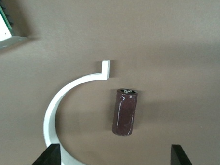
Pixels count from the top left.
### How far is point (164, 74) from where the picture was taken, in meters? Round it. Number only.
0.27

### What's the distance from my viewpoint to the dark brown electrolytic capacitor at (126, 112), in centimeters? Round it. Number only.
25

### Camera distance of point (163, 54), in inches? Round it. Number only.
10

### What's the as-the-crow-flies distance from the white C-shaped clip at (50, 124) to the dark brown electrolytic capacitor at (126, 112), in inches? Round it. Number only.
4

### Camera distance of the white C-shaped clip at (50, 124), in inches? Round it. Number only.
11

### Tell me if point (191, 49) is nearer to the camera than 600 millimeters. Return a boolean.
True

